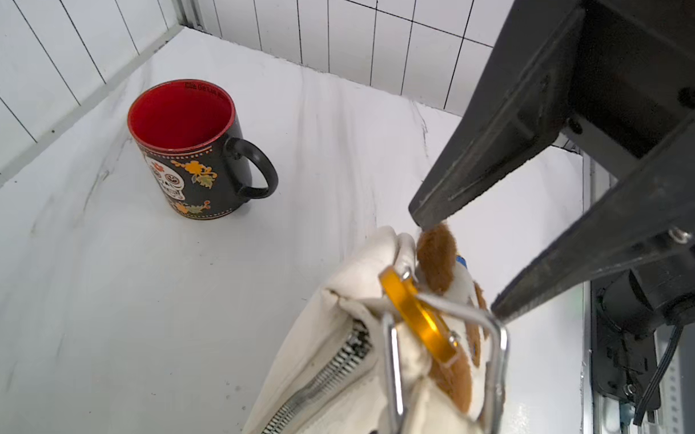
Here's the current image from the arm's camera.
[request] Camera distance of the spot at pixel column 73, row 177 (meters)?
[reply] 0.494 meters
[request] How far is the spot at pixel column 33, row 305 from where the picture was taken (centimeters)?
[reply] 40.8 centimeters
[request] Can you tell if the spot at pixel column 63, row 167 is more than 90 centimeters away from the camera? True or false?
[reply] false
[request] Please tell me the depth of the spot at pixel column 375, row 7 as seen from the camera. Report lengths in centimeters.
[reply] 59.0 centimeters
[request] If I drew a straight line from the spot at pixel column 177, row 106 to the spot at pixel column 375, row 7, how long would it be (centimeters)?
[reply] 32.9 centimeters
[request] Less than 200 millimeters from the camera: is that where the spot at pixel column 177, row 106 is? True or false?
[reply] false
